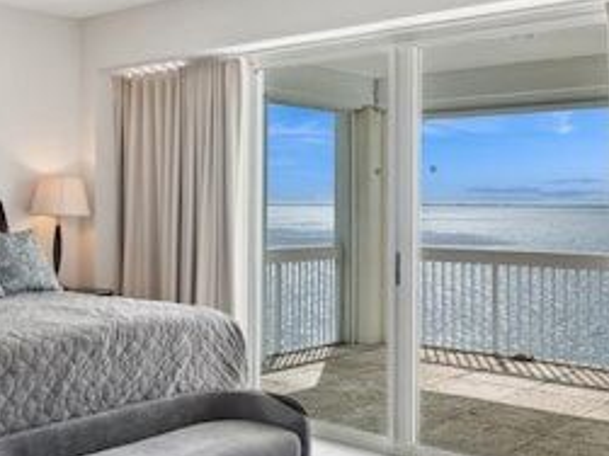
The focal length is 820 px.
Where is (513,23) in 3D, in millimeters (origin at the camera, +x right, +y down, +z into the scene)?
(1003, -1000, 4145)

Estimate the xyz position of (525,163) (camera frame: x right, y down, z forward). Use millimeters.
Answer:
(1086, -320, 4236)

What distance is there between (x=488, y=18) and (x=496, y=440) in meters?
2.16

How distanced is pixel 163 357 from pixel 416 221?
1.72 metres

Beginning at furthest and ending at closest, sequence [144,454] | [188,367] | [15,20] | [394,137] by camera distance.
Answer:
[15,20] → [394,137] → [188,367] → [144,454]

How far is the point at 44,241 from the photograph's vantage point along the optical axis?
5.59m

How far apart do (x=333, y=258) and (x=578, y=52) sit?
69.4 inches

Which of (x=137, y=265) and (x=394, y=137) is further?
(x=137, y=265)

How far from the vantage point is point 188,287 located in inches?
207

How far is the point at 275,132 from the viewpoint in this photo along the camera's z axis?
17.0 feet

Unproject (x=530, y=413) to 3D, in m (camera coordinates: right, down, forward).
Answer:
(1.17, 0.98, 4.46)

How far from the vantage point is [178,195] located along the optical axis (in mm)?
5340

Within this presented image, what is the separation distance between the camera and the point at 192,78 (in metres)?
5.28

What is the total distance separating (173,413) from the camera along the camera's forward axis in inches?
130

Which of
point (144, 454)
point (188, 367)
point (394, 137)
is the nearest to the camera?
point (144, 454)

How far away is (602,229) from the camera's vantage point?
13.1 feet

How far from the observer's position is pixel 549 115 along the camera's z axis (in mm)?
4158

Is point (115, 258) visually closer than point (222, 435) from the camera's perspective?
No

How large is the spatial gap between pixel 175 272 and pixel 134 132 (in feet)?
3.43

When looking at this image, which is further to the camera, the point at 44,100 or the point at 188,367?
the point at 44,100

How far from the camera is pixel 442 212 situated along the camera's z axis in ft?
14.7

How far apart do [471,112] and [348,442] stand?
198cm

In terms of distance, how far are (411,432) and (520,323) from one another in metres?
0.83
